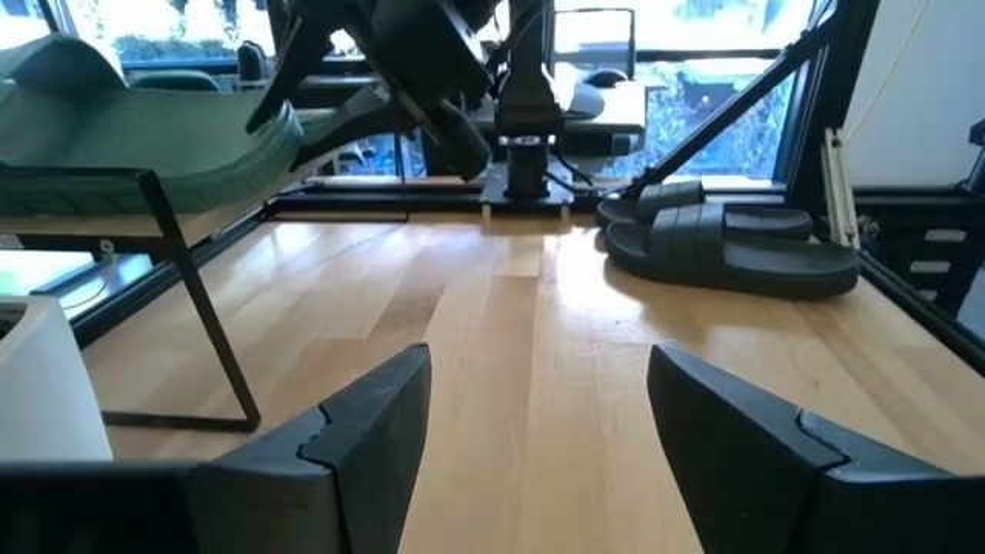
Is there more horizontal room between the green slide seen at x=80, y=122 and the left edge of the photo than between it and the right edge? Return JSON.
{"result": "no"}

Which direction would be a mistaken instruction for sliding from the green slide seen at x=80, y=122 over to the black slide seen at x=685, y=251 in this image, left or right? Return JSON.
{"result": "left"}

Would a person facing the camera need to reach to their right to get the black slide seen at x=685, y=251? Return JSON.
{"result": "no"}

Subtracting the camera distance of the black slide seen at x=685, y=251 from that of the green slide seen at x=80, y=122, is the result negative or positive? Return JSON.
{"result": "negative"}

